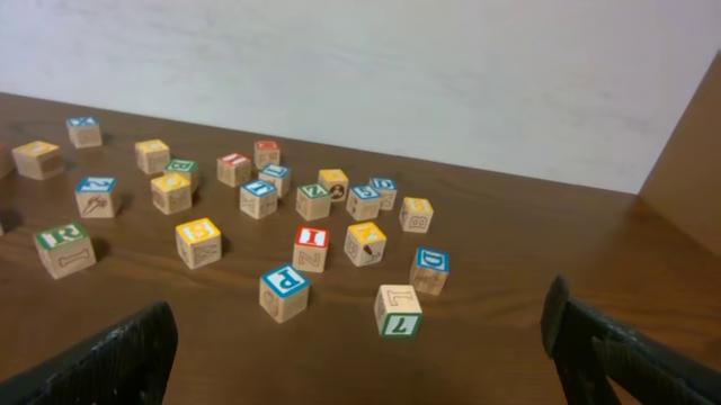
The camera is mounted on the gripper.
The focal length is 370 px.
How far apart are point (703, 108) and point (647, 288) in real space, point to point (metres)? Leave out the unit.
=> 0.358
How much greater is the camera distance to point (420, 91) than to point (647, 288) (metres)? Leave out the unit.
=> 0.152
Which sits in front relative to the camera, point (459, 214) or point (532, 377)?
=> point (532, 377)
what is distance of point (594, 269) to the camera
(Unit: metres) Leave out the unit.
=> 0.439
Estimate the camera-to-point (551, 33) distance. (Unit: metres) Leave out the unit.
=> 0.534
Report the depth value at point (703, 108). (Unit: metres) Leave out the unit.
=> 0.574
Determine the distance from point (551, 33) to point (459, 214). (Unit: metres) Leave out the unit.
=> 0.306
